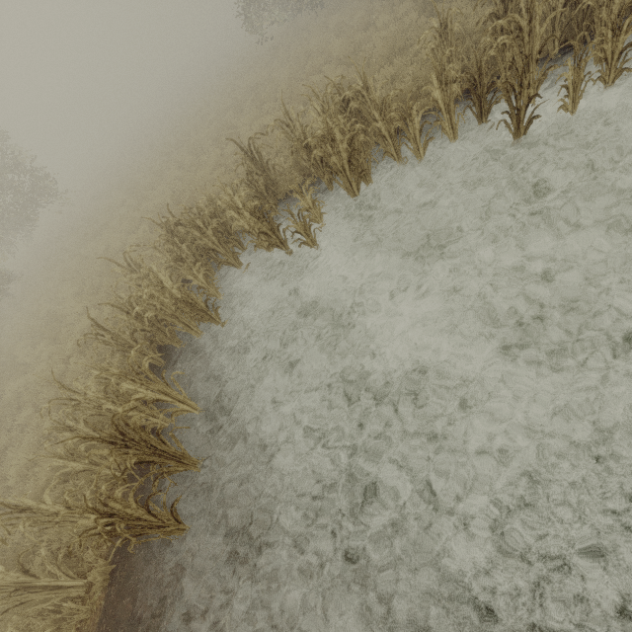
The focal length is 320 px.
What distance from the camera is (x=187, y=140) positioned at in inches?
737

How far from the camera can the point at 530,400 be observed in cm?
359

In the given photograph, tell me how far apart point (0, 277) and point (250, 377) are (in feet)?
65.3

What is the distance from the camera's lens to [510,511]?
3137mm

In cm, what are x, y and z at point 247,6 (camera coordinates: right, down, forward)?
(-426, -1921, 1961)

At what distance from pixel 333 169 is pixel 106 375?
6.21 meters

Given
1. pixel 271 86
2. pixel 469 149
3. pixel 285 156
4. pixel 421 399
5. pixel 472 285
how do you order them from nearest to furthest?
pixel 421 399 → pixel 472 285 → pixel 469 149 → pixel 285 156 → pixel 271 86

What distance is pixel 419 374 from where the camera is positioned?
4359 mm

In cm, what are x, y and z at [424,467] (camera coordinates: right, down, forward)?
(127, 177, 370)

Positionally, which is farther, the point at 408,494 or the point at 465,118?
the point at 465,118

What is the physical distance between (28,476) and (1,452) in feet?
8.62

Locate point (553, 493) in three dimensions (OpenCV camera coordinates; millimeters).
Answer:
(2308, 1722, 3070)

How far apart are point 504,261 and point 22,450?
1112 centimetres

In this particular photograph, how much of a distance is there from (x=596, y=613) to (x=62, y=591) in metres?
6.54

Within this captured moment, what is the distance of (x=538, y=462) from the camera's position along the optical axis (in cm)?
325

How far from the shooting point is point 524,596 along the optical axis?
2.77m

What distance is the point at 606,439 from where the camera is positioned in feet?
10.2

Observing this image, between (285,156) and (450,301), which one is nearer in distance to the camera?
(450,301)

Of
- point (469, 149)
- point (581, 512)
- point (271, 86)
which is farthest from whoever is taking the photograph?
point (271, 86)

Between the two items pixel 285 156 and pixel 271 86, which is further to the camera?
pixel 271 86

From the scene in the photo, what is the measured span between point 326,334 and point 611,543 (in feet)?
13.3

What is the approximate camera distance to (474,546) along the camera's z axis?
3.11 meters

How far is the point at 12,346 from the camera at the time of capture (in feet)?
41.3
